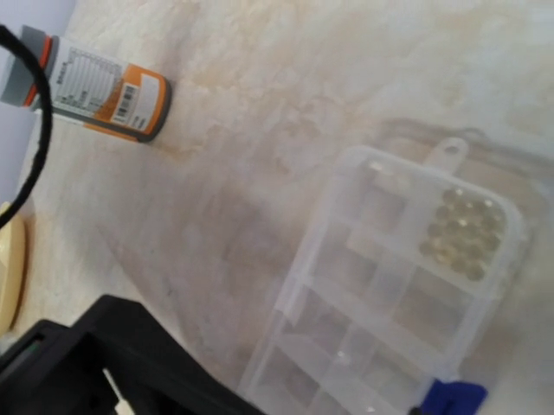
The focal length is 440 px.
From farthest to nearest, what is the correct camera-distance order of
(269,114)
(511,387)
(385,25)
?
1. (269,114)
2. (385,25)
3. (511,387)

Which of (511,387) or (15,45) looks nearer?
(511,387)

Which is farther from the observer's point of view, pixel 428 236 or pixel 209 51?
pixel 209 51

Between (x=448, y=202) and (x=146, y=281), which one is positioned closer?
(x=448, y=202)

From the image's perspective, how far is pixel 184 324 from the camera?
0.234m

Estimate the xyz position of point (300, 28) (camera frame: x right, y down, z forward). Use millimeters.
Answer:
(14, -90, 212)

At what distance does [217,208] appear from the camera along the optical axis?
0.233 metres

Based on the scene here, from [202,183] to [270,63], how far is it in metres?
0.077

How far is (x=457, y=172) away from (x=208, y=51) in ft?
0.636

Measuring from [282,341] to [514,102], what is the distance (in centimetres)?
12.6

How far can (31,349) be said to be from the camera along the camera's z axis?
0.139 metres

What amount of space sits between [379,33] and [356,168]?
59mm

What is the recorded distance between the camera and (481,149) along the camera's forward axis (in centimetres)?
13.4

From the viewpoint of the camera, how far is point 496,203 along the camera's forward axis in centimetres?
12.7

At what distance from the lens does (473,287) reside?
12.7 centimetres

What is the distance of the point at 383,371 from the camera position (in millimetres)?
144

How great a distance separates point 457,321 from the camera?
12.9 centimetres

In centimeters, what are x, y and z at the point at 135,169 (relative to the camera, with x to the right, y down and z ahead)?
(-10.2, -2.9, 32.1)

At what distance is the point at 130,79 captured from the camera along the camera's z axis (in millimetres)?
277

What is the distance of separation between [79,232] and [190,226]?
193mm

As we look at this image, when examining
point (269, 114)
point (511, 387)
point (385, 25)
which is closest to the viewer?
point (511, 387)

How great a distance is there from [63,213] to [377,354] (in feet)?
1.276

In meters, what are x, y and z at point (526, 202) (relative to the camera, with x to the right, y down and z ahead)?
(0.075, -0.002, 0.120)
